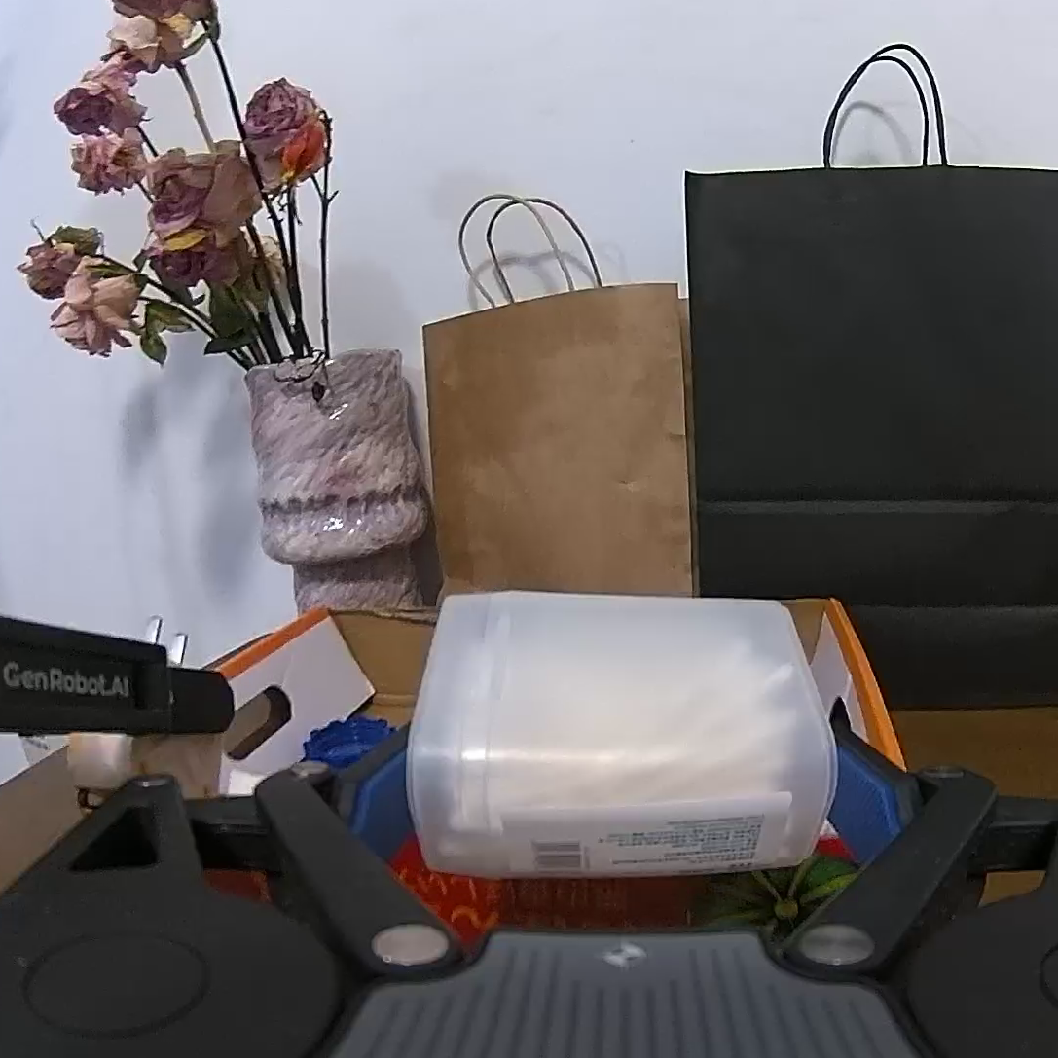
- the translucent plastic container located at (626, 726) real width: 8 centimetres
